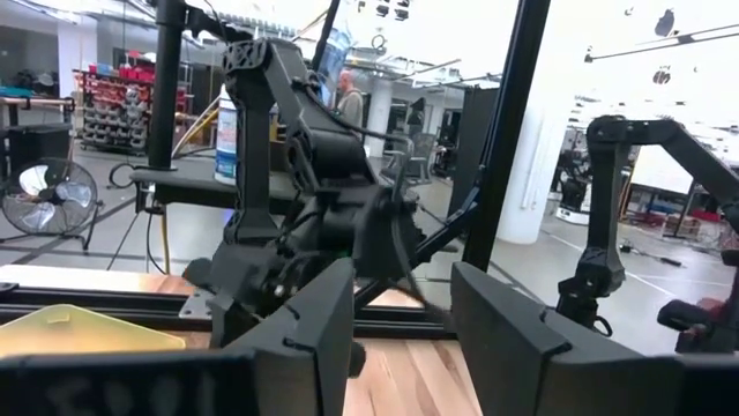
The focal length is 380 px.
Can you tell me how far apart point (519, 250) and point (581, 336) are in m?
4.342

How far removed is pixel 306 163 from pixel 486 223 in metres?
0.355

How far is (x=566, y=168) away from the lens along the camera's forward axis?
4.919 metres

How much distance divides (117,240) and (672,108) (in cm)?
571.5

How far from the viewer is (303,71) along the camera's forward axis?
1.450ft

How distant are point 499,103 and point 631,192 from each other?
18.473 ft

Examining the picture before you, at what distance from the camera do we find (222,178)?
0.839 metres

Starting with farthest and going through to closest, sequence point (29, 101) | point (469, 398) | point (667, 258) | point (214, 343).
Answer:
1. point (667, 258)
2. point (29, 101)
3. point (469, 398)
4. point (214, 343)

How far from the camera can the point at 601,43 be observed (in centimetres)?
436.3

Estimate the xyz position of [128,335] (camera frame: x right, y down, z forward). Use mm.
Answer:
(-286, 146, 434)

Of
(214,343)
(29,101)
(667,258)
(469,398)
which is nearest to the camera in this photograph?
(214,343)

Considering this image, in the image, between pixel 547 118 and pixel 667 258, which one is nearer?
pixel 547 118

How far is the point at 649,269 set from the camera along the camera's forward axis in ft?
13.669

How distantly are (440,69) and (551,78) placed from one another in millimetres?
1414

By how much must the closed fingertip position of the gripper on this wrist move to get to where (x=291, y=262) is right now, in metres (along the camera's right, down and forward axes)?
(-0.080, 0.025, 0.211)

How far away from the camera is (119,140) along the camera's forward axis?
4.581m

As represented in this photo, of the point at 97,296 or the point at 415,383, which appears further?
the point at 97,296

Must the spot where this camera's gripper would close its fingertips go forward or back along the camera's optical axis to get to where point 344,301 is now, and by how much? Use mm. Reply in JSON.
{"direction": "back", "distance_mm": 25}

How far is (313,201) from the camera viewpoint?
0.335 meters

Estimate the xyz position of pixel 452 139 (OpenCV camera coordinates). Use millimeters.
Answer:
(1017, -924, 4795)

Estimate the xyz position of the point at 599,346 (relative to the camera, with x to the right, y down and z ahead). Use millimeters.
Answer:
(37, 22, 61)

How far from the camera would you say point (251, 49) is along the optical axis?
46.8 cm

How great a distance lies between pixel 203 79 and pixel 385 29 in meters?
2.219

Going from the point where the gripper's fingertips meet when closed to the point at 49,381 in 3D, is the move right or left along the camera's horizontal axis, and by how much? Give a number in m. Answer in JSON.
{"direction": "left", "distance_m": 0.041}

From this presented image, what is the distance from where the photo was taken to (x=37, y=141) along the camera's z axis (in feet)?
10.347

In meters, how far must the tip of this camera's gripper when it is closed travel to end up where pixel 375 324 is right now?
0.528

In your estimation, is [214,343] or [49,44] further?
[49,44]
